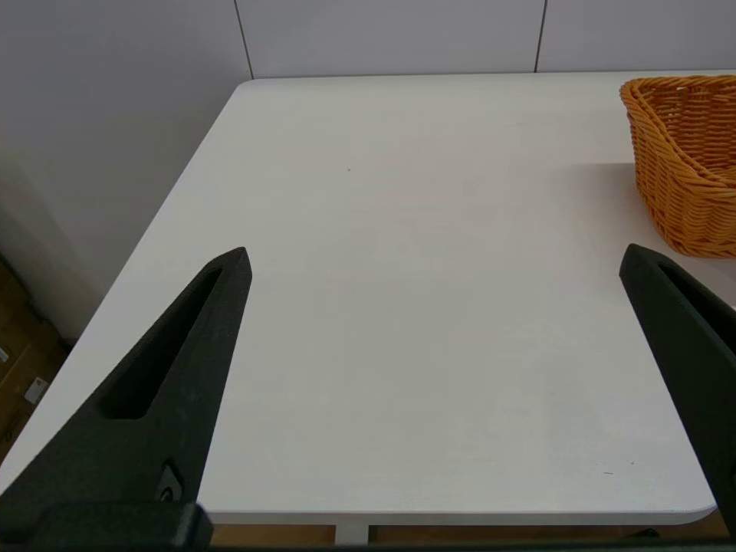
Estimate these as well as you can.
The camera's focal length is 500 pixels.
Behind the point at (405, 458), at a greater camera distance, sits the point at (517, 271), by 10.8 centimetres.
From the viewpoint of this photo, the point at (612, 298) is 36.6 centimetres away.
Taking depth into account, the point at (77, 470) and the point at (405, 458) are 24.1 centimetres apart.
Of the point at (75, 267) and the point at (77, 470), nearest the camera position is the point at (77, 470).
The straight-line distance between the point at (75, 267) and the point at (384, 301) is 98.9 centimetres.
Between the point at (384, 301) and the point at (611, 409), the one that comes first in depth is the point at (611, 409).
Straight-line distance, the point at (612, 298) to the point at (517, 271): 7.5 centimetres.
